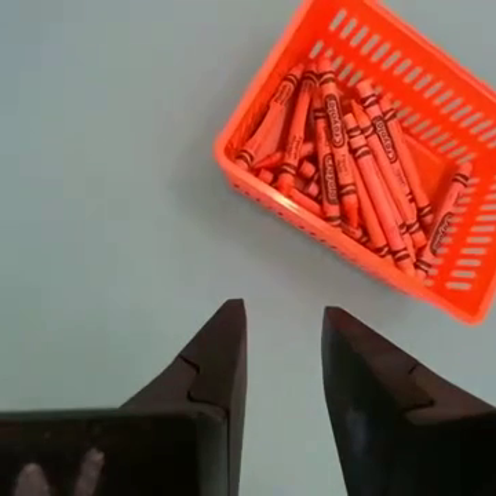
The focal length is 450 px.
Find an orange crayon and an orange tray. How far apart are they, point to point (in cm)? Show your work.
Orange crayon: at (347, 194), depth ≈ 24.0 cm
Orange tray: at (465, 126), depth ≈ 24.8 cm
Difference across the image ≈ 7.8 cm
Depth difference = 24.8 - 24.0 = 0.8 cm
Total distance = √(difference across the image² + depth difference²) = √(7.8² + 0.8²) = 7.8 cm
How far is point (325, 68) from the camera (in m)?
0.243
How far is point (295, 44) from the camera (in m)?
0.222
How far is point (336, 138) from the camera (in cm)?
24.0
